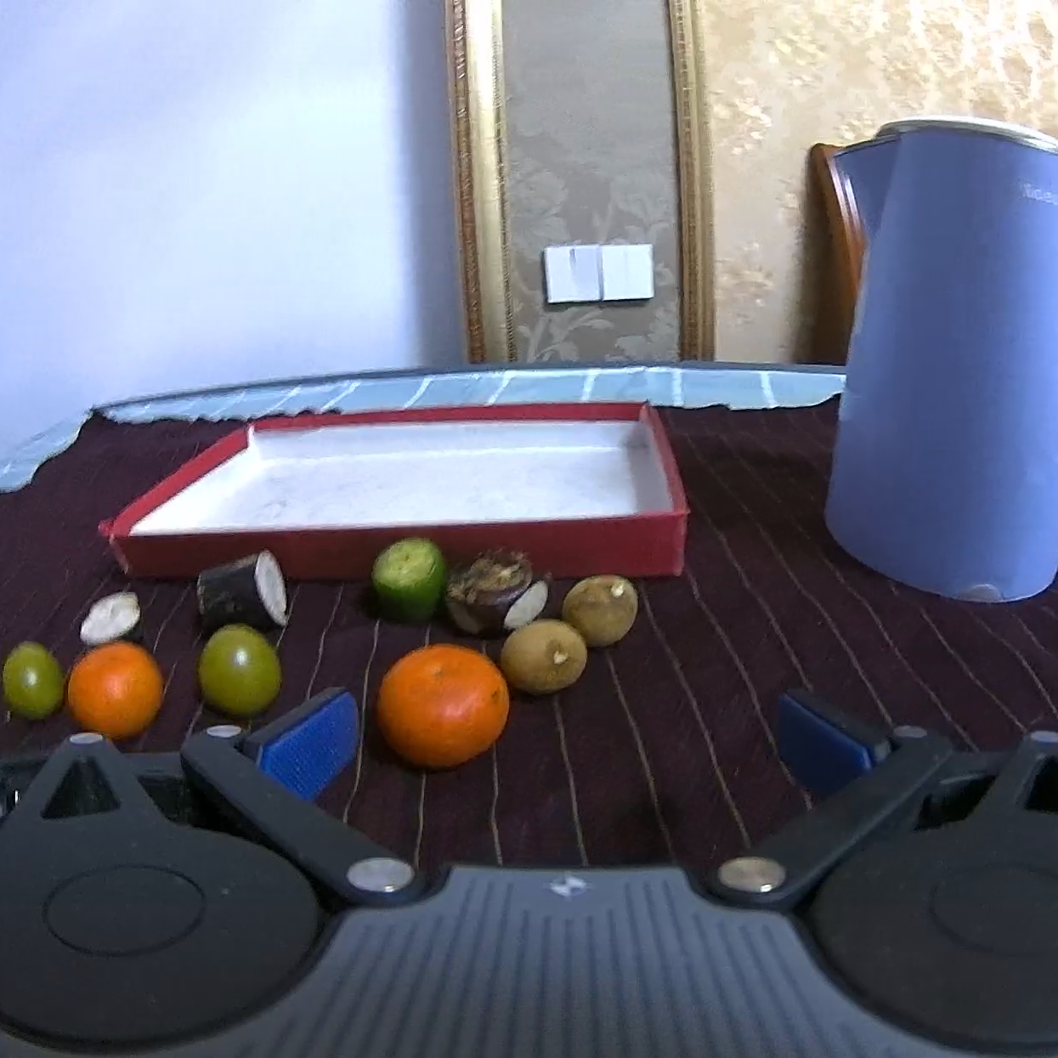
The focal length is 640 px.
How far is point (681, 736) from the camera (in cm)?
20.7
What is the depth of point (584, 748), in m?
0.20
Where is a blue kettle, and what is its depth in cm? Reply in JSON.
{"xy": [971, 427], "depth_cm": 24.2}
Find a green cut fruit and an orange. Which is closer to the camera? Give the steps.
Green cut fruit: at (410, 569), depth: about 26.9 cm
Orange: at (443, 704), depth: about 19.2 cm
Comparison: 19.2 < 26.9
Closer to the camera: orange
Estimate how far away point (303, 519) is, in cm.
37.5
